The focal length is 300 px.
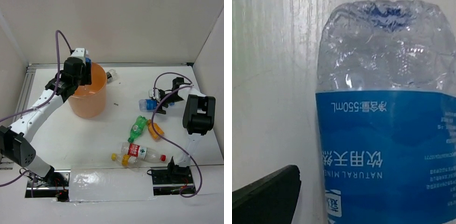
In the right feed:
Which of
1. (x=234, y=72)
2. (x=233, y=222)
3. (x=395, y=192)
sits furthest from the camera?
(x=234, y=72)

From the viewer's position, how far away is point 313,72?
176 mm

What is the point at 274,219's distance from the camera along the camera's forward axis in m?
0.122

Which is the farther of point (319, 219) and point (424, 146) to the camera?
point (319, 219)

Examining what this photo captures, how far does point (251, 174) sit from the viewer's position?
17.3 centimetres

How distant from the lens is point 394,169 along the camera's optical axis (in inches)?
5.00

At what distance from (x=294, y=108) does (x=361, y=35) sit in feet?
0.195

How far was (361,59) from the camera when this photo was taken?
13.8cm

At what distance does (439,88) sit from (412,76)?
0.053ft

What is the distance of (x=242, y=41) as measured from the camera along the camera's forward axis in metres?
0.172

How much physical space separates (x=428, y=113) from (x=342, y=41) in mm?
51

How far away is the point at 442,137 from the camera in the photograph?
13.5 centimetres

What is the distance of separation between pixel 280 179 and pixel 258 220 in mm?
23

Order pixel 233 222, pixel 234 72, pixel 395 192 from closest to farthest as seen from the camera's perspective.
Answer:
pixel 233 222 → pixel 395 192 → pixel 234 72

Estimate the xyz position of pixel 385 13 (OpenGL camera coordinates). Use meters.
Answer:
(0.019, 0.045, -0.140)

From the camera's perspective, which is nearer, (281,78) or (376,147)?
(376,147)

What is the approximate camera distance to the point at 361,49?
0.139 m

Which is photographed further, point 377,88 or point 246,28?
point 246,28

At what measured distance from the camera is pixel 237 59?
0.172 metres

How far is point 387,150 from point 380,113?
1.6 centimetres

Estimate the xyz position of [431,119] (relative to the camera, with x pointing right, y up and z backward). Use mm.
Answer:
(40, -3, -132)

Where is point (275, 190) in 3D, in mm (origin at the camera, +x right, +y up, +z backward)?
(-27, -31, -124)
